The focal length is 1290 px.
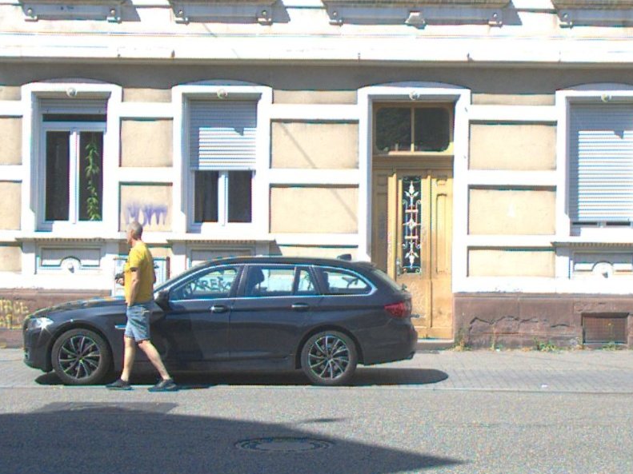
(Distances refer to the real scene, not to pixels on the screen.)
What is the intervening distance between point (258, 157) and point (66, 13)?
12.1 feet

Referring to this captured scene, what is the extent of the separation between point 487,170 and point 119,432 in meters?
10.6

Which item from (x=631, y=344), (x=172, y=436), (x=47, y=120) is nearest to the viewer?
(x=172, y=436)

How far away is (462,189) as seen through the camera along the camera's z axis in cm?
2019

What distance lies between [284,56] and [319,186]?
2001mm

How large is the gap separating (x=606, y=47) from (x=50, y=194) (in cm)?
907

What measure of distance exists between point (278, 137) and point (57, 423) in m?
9.57

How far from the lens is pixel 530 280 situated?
2010 centimetres

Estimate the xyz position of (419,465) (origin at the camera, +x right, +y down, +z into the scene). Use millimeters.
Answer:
(720, 1524, 8995)

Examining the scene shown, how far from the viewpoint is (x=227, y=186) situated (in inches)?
995

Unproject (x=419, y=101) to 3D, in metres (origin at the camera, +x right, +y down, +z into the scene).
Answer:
(1.64, -2.05, 20.49)

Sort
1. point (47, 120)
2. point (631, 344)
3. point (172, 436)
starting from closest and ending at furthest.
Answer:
point (172, 436), point (631, 344), point (47, 120)

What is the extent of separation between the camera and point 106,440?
33.9 ft

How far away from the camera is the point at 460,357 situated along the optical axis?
18.5 meters

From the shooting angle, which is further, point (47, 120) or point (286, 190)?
point (47, 120)

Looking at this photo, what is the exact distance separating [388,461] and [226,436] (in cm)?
186

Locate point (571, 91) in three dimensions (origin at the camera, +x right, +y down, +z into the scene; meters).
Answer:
(4.00, -2.18, 20.16)

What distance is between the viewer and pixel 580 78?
20.2 meters

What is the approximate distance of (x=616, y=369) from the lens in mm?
16928

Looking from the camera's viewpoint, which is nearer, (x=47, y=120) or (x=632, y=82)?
(x=632, y=82)

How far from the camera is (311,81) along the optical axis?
20306 millimetres

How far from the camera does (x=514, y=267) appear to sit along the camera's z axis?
20174 millimetres

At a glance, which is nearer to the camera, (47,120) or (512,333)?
(512,333)
